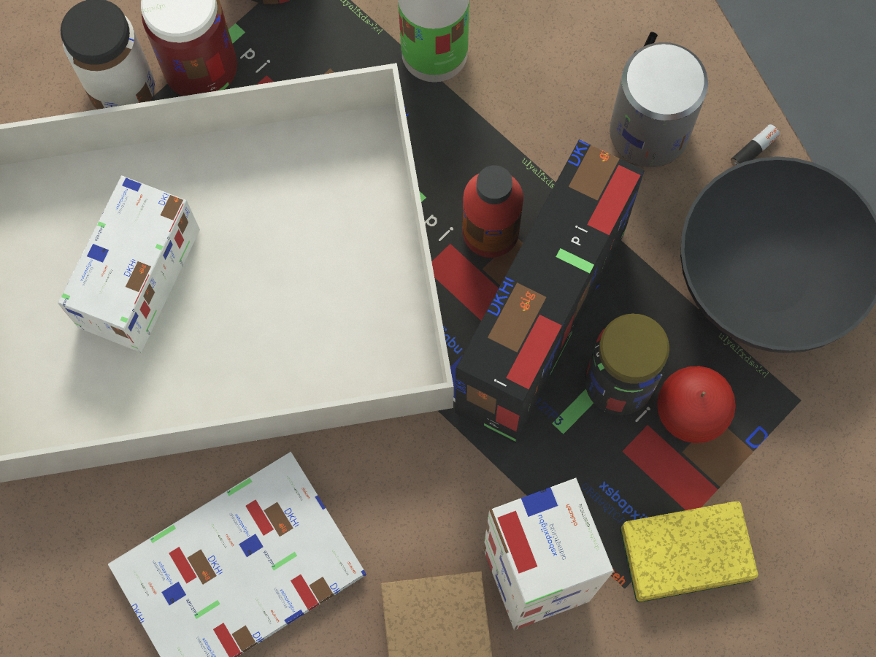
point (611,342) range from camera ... 3.9 ft
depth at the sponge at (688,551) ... 4.1 ft
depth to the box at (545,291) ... 3.9 ft
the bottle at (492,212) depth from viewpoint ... 4.1 ft
